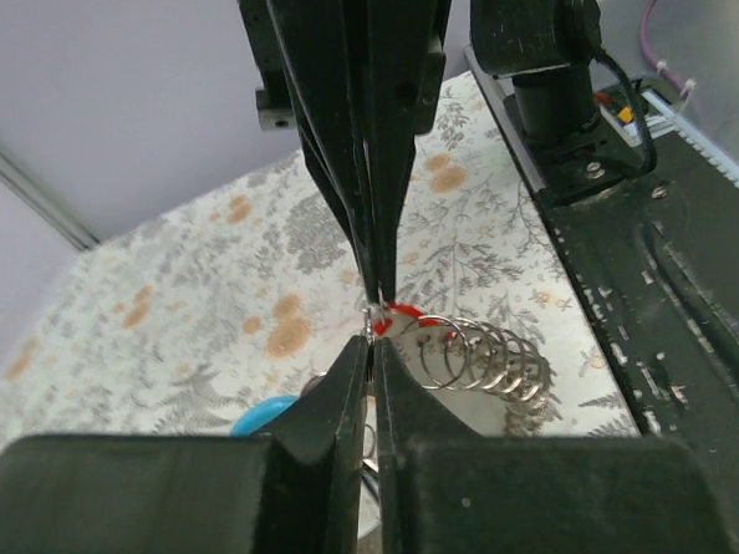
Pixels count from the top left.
(1) Say how far pixel column 200, row 47 is from pixel column 361, row 382.
A: 70.8 cm B: 22.2 cm C: 12.5 cm D: 39.7 cm
Solution: A
(2) What is the distance between the camera and pixel column 330, row 314?
A: 89.1 cm B: 42.4 cm
Solution: B
(3) Compare the depth of pixel column 200, row 47 and pixel column 361, row 382. Which is farther?
A: pixel column 200, row 47 B: pixel column 361, row 382
Solution: A
(4) camera distance: pixel column 612, row 379 less than pixel column 686, row 206?
A: Yes B: No
Solution: A
(5) am i right that pixel column 534, row 283 is further from camera than pixel column 557, row 362
A: Yes B: No
Solution: A
(6) What is the Euclidean distance between pixel column 330, row 314 and pixel column 534, row 283?
A: 9.2 cm B: 17.4 cm C: 2.5 cm D: 4.8 cm
Solution: B
